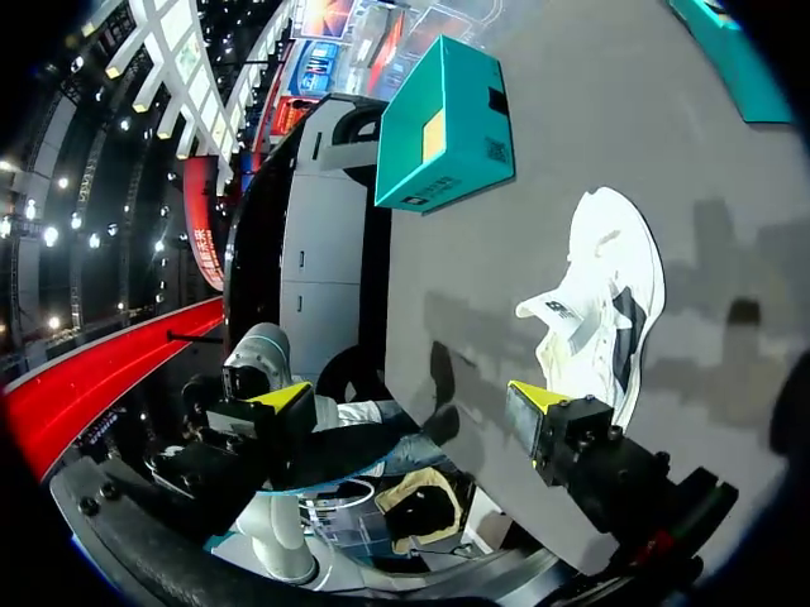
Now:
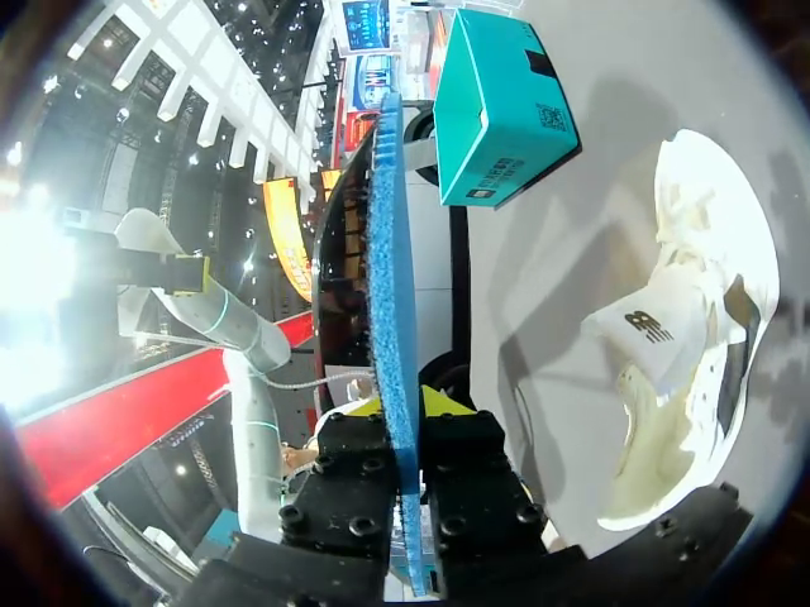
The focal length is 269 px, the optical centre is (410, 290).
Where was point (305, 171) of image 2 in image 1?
[227, 151]
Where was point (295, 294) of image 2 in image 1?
[202, 279]
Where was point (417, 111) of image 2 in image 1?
[352, 107]
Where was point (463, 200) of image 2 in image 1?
[394, 204]
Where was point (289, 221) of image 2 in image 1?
[203, 202]
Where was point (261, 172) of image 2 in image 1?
[185, 147]
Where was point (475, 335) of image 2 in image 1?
[389, 329]
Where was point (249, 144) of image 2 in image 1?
[180, 115]
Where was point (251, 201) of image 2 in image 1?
[170, 177]
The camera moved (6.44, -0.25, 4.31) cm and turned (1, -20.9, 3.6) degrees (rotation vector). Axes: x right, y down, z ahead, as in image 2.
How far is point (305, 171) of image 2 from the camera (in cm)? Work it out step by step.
Same point in image 1: (227, 151)
Lens distortion: too large to triangulate
Estimated depth ≈ 666.1 cm
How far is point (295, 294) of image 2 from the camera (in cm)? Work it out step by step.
Same point in image 1: (202, 279)
Lens distortion: too large to triangulate
Estimated depth ≈ 685.9 cm
